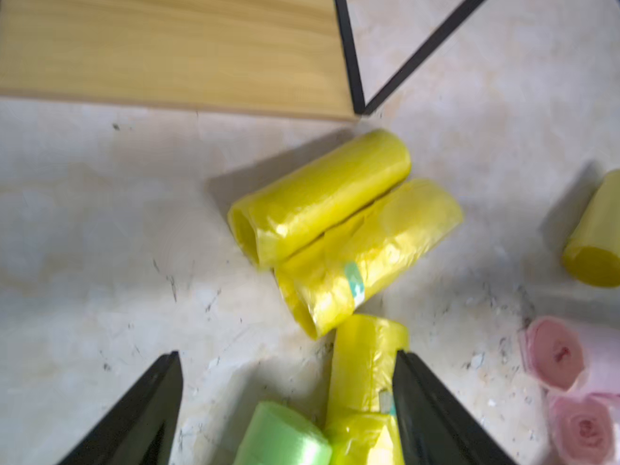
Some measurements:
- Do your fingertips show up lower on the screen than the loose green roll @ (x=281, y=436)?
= no
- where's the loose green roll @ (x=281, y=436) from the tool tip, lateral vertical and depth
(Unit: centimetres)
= 1 to the left, then 10 down, then 3 forward
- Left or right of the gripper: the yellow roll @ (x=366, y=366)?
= right
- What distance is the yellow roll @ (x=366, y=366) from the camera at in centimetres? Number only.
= 19
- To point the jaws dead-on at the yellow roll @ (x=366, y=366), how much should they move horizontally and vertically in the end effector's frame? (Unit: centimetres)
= 4 to the right, then 9 down
